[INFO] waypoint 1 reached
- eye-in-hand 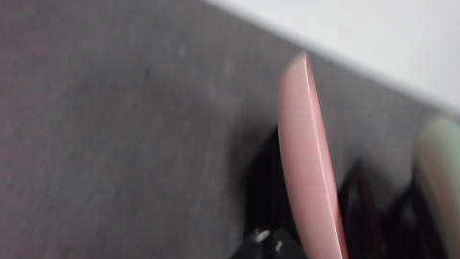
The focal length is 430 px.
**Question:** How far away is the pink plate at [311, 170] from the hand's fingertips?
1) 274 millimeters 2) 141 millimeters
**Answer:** 2

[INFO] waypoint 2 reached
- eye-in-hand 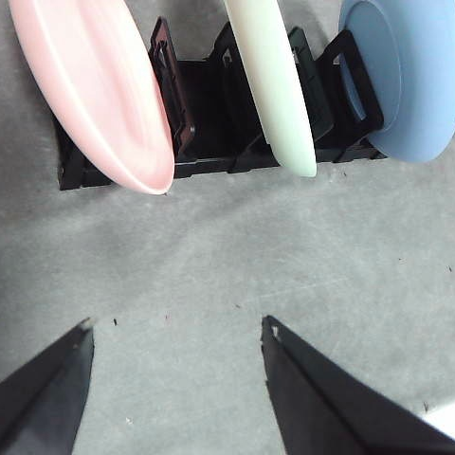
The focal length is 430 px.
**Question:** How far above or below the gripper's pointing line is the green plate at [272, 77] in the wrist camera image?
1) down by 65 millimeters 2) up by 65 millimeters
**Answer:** 2

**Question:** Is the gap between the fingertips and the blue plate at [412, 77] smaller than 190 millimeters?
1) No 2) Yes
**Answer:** 1

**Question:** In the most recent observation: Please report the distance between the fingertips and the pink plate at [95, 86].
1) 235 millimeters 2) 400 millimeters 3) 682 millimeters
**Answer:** 1

